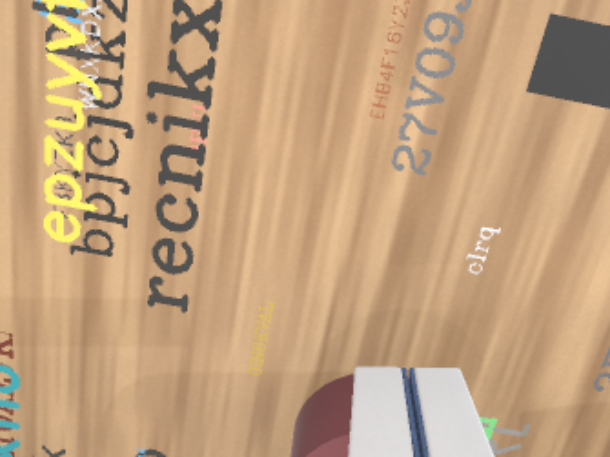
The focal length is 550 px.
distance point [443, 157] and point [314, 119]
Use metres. approximately 0.03 m
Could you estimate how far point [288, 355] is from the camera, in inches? approximately 6 in
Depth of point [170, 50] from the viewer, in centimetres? approximately 12 cm
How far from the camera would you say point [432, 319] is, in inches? approximately 6 in
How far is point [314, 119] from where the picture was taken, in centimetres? approximately 12 cm
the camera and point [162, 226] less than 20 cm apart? yes
